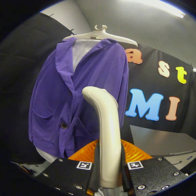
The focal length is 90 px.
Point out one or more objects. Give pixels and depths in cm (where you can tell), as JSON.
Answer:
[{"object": "pale hanger", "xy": [100, 34]}, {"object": "grey bench", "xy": [164, 142], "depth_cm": 28.4}, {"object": "purple jacket", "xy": [63, 95], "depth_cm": 27.1}, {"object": "garment steamer", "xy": [107, 130], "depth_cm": 11.1}]

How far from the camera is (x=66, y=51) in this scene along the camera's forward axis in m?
0.294

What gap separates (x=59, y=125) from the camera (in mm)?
256

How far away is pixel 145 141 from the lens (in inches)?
11.67

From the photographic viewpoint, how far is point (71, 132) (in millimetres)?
245

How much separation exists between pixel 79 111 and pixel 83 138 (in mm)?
99

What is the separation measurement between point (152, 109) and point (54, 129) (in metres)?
0.822

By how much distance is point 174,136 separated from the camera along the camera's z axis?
0.366m

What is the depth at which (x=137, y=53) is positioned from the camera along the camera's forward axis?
82.6cm

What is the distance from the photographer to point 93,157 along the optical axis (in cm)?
7.8

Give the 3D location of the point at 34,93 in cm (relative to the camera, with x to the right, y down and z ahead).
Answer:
(-27.0, -2.6, 30.8)

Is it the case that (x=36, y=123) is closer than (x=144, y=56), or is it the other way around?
(x=36, y=123)

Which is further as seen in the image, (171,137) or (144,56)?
(144,56)

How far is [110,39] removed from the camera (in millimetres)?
269

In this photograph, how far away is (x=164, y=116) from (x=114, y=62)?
0.822 metres

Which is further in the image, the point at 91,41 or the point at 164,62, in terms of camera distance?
the point at 164,62

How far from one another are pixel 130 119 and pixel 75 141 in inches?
25.10

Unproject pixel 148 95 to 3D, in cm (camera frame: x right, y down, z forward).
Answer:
(48.6, -3.0, 76.2)
